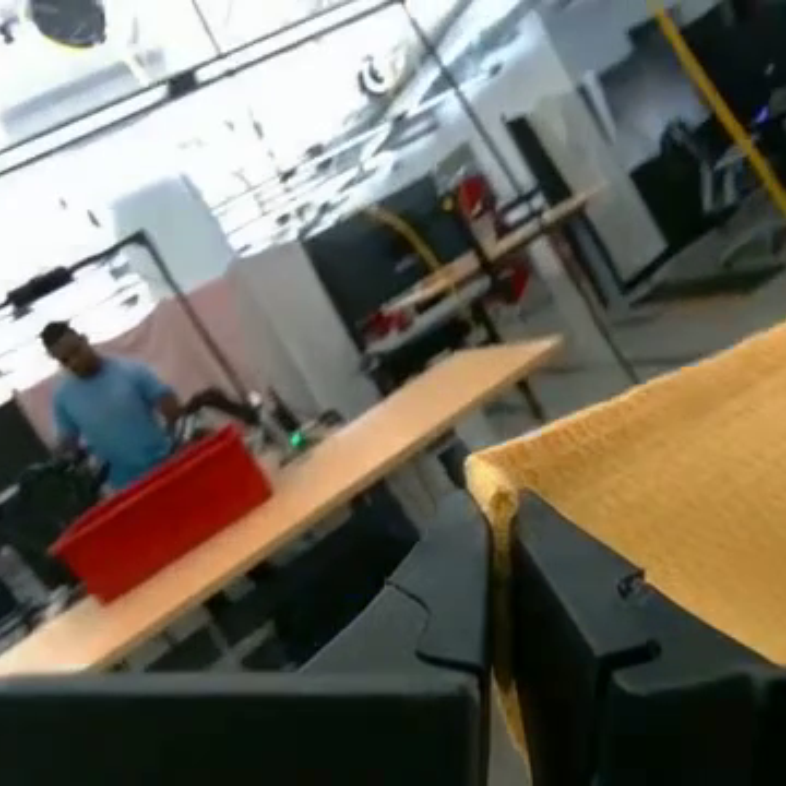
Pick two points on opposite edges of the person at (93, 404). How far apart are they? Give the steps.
True size ≈ 46.6 cm
Endpoints: (59, 437), (138, 362)
Apparent size = sqrt((138 - 59)^2 + (437 - 362)^2) = 109 px
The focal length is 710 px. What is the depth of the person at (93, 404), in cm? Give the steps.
Distance = focal length * true size / apparent size = 710 * 46.6 / 109 = 303.5 cm
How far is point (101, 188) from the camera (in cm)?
307.0
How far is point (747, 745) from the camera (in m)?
0.039
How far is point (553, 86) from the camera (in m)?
4.178
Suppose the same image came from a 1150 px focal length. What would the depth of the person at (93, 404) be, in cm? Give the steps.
Distance = focal length * true size / apparent size = 1150 * 46.6 / 109 = 491.7 cm
